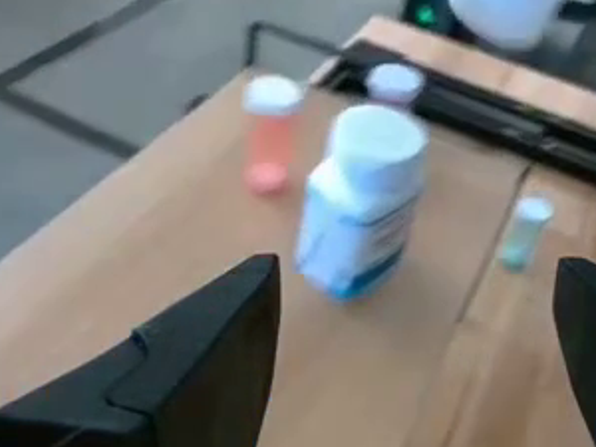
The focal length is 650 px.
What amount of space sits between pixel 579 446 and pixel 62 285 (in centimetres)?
34.1

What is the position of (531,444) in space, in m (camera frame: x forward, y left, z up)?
(0.423, -0.156, -0.147)

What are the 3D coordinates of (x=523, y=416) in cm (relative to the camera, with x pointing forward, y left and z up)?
(43.7, -15.5, -13.2)

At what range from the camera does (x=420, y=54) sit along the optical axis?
0.763 metres

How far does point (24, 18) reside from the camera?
233.2 centimetres

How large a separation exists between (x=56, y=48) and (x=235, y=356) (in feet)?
7.737

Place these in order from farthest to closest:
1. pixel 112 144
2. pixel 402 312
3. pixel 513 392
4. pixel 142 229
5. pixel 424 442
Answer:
pixel 112 144
pixel 513 392
pixel 424 442
pixel 142 229
pixel 402 312

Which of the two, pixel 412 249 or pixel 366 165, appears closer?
pixel 366 165

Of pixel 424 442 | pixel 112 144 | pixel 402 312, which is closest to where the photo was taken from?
pixel 402 312

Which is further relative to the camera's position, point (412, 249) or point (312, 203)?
point (412, 249)

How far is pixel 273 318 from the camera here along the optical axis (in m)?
0.102

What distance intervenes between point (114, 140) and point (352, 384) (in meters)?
1.740

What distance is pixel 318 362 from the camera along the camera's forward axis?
283mm

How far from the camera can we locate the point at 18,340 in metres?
0.281

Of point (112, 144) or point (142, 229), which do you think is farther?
point (112, 144)

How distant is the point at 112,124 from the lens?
195.2cm

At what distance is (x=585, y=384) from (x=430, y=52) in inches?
28.61

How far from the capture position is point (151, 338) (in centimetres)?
7.7

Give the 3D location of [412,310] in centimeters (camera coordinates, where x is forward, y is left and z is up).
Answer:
(30.6, -5.5, -4.1)

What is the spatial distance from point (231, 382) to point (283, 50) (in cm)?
235.5

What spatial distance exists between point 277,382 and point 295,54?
2.163 m

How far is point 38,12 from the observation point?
2.375 metres

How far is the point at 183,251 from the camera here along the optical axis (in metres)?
0.320
